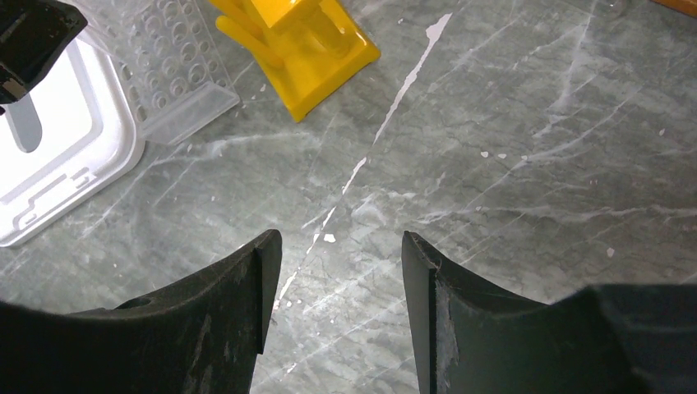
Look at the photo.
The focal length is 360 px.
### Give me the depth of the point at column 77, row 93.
about 31.6 centimetres

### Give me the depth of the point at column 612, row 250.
about 21.0 centimetres

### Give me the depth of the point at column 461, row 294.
about 8.1 centimetres

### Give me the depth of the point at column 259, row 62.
about 26.7 centimetres

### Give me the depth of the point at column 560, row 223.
about 21.8 centimetres

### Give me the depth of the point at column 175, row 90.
about 30.2 centimetres

